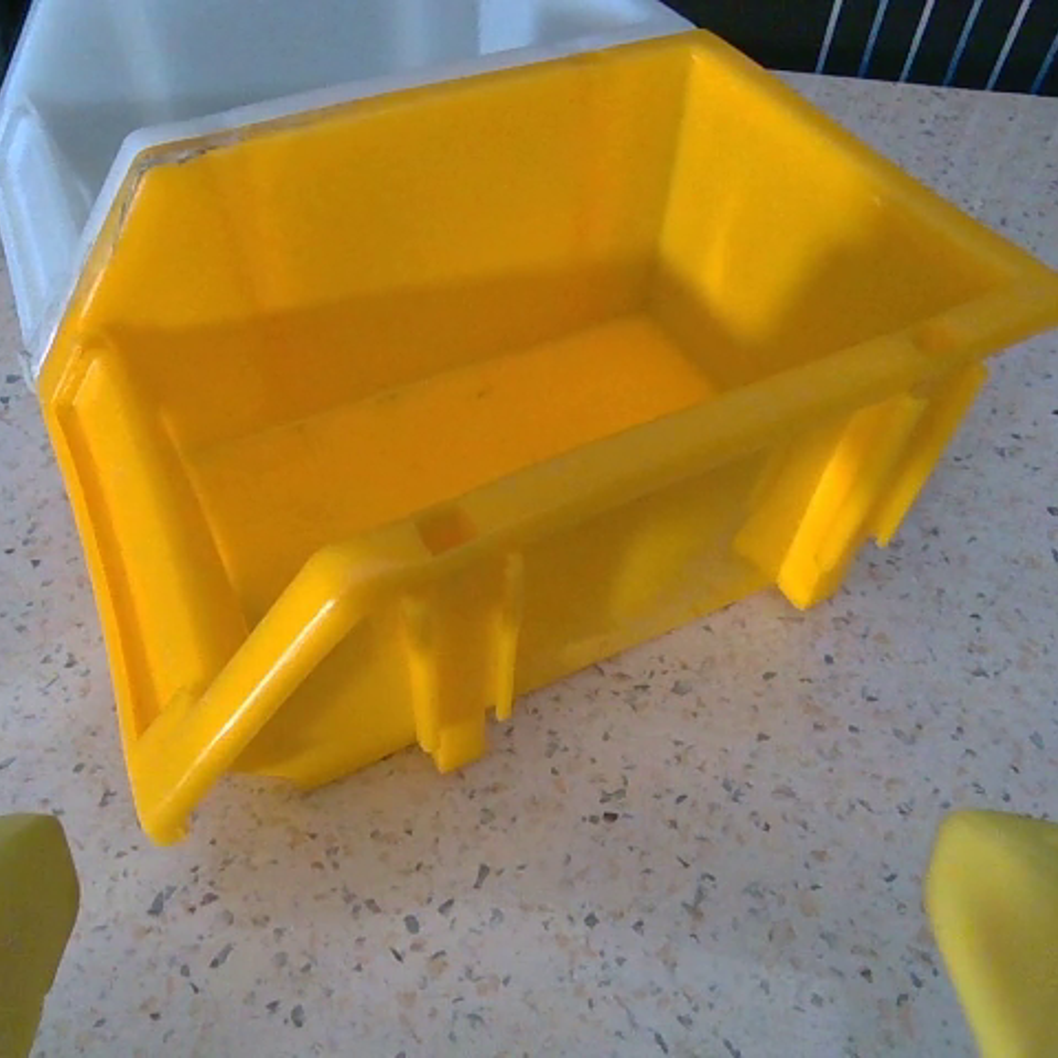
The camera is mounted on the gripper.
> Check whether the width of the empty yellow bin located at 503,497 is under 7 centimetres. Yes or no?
No
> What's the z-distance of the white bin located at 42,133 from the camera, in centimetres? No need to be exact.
I'd estimate 26 centimetres.
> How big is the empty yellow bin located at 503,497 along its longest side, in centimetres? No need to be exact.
Around 19 centimetres long.
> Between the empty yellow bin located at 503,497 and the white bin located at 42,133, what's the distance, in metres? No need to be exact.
It comes to 0.22 metres.
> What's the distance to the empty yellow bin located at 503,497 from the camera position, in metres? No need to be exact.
That's 0.12 metres.
